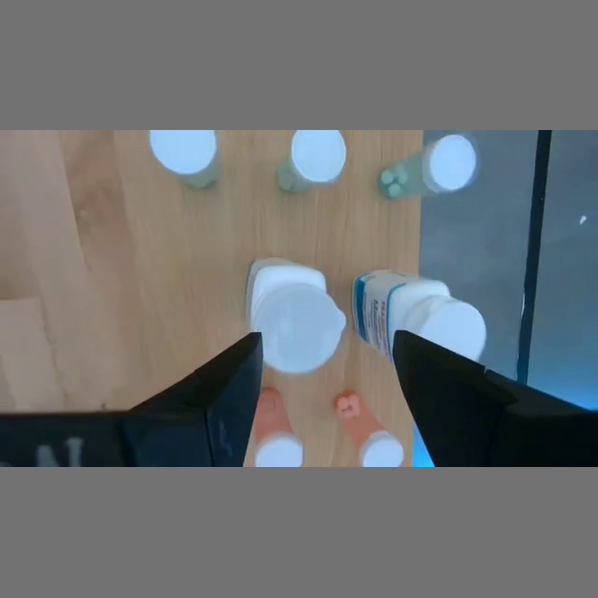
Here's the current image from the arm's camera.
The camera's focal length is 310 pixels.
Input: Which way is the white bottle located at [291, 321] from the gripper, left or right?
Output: left
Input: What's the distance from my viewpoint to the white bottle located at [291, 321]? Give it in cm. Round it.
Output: about 12 cm
